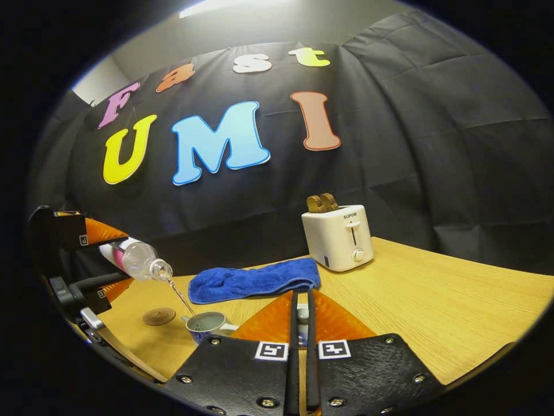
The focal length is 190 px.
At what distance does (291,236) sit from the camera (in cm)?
63.8

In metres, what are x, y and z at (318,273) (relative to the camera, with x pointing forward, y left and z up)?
(0.404, -0.095, -0.177)

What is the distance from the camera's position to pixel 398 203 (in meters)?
0.587

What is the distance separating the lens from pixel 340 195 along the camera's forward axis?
66.4 centimetres

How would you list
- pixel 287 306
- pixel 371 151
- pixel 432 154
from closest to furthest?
pixel 287 306, pixel 432 154, pixel 371 151

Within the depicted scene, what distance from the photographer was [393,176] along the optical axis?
0.586m

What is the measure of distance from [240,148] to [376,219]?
0.604 m

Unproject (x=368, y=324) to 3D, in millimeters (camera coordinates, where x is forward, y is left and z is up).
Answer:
(178, -117, -180)

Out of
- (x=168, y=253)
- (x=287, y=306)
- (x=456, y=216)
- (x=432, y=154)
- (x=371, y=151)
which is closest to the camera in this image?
(x=287, y=306)

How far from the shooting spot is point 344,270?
38.9cm

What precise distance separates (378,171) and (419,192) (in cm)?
19.4

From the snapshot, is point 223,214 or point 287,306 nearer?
point 287,306

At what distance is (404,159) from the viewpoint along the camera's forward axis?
53.8cm

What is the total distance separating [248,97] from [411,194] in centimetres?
79.4

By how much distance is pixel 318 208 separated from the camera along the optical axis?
0.489 metres

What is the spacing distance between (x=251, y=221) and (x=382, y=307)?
502 mm

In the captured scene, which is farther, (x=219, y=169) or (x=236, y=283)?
(x=219, y=169)

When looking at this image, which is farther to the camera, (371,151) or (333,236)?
(371,151)

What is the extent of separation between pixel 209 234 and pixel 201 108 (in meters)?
0.587

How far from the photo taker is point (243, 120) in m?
0.639

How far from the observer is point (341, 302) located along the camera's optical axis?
0.862ft

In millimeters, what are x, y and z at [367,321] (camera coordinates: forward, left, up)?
(186, -120, -179)

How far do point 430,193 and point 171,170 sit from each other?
92.9cm
